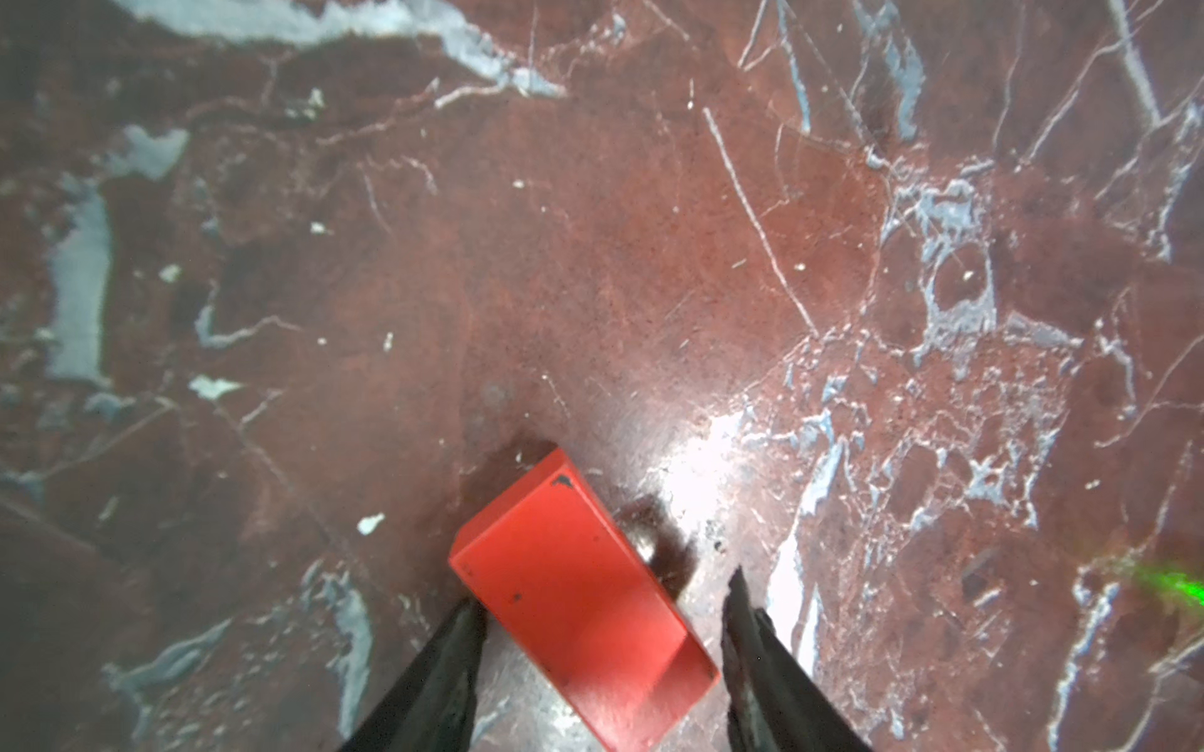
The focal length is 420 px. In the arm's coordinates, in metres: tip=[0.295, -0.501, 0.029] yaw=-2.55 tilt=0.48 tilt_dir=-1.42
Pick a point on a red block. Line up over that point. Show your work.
Red block: pixel (572, 586)
Going straight down, the gripper lands at: (601, 612)
Error right in the image ~ -0.007 m
Error up in the image ~ 0.009 m
Image right, in the arm's axes = (cos(yaw), sin(yaw)) = (cos(-2.55), sin(-2.55)) = (-0.830, -0.558)
Image up, in the arm's axes = (-sin(yaw), cos(yaw)) = (0.558, -0.830)
Move = error right * image right + error up * image up = -0.007 * (-0.830, -0.558) + 0.009 * (0.558, -0.830) = (0.011, -0.004) m
Goal = tip + move = (0.295, -0.501) + (0.011, -0.004) = (0.306, -0.505) m
Distance to move = sqrt(0.011**2 + (-0.004)**2) = 0.012 m
Lined up to begin with (within 0.02 m)? 0.012 < 0.02, so yes
